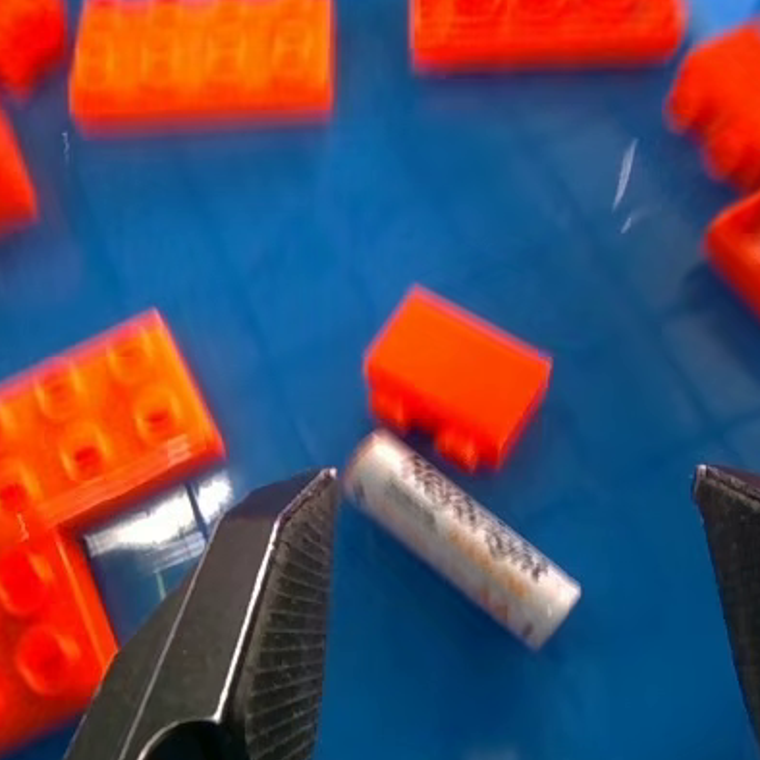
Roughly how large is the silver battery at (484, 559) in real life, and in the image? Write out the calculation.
Real size ~ 4.6 cm
Opposite edges: (355, 454), (560, 620)
Size in pixels = sqrt((560 - 355)**2 + (620 - 454)**2) = 264 px
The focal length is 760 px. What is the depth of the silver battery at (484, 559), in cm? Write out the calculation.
Depth = focal length * real size / size in pixels = 760 * 4.6 / 264 = 13.2 cm
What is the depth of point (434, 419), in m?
0.143
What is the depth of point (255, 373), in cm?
15.8
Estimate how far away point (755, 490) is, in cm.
8.8
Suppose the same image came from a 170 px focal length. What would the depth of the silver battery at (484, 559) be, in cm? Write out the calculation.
Depth = focal length * real size / size in pixels = 170 * 4.6 / 264 = 3.0 cm
